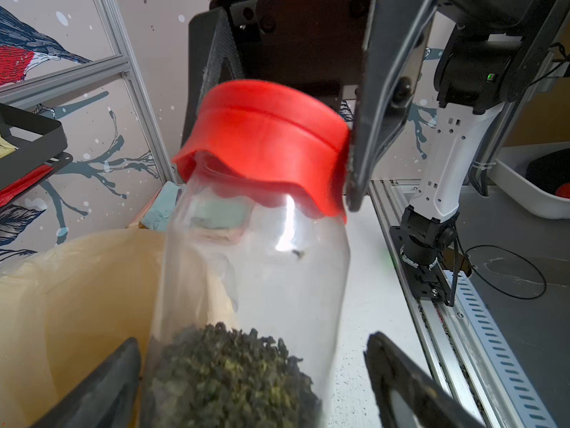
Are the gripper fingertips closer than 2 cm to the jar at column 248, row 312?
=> no
